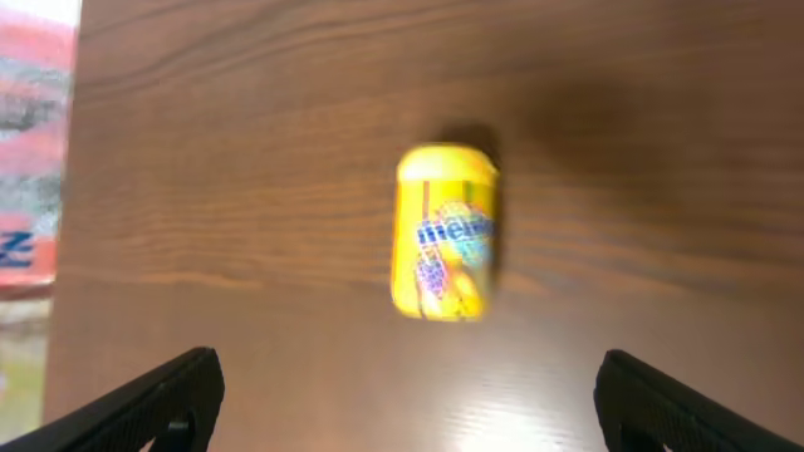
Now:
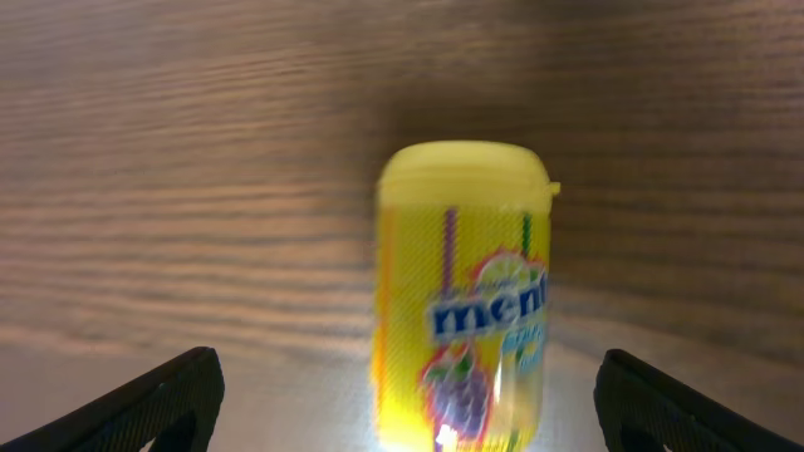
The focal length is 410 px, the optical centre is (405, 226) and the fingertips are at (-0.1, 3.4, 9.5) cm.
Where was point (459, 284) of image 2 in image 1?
[430, 218]
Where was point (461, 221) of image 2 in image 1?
[431, 186]
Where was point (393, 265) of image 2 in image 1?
[401, 212]
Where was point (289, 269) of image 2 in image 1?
[356, 232]
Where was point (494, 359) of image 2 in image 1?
[448, 257]
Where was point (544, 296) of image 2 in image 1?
[484, 229]
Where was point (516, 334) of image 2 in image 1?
[462, 245]
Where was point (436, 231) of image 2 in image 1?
[420, 192]
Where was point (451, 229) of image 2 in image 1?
[427, 190]
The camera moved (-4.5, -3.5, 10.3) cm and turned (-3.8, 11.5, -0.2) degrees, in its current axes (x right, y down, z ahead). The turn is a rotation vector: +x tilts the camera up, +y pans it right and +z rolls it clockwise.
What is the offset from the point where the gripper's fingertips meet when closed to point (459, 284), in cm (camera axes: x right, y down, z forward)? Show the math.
Same point in image 1: (430, 218)
Lens distortion: small
Without the rotation = (430, 218) rotated by (3.8, -11.5, 0.2) degrees = (347, 190)
Disparity in x = 347 - 459 = -112 px
Pixels from centre = 347 - 405 = -58 px
Depth = (focal length * move right - pixels from centre * move ahead) / disparity = (410 * (-4.5) - (-58) * 10.3) / (-112) = (-1845 - (-597.4)) / (-112) = -1247.6 / (-112) = 11.1 cm
Right of the camera = (x - centre x) * depth / focal length = (459 - 405) * 11.1 / 410 = 1.5 cm
Down from the camera = (y - centre y) * depth / focal length = (284 - 226) * 11.1 / 410 = 1.6 cm
From the fingertips = (right, down, depth) - fingertips = (1.5, 1.6, 11.1) - (-0.1, 3.4, 9.5) = (1.6, -1.8, 1.6) cm
Between the fingers? no
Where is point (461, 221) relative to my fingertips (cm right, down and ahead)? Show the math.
Same point in image 1: (431, 186)
Lens distortion: small
Without the rotation = (431, 186) rotated by (3.8, -11.5, 0.2) degrees = (348, 158)
Disparity in x = 348 - 461 = -113 px
Pixels from centre = 348 - 405 = -57 px
Depth = (focal length * move right - pixels from centre * move ahead) / disparity = (410 * (-4.5) - (-57) * 10.3) / (-113) = (-1845 - (-587.1)) / (-113) = -1257.9 / (-113) = 11.1 cm
Right of the camera = (x - centre x) * depth / focal length = (461 - 405) * 11.1 / 410 = 1.5 cm
Down from the camera = (y - centre y) * depth / focal length = (221 - 226) * 11.1 / 410 = -0.1 cm
From the fingertips = (right, down, depth) - fingertips = (1.5, -0.1, 11.1) - (-0.1, 3.4, 9.5) = (1.6, -3.5, 1.6) cm
Between the fingers? no
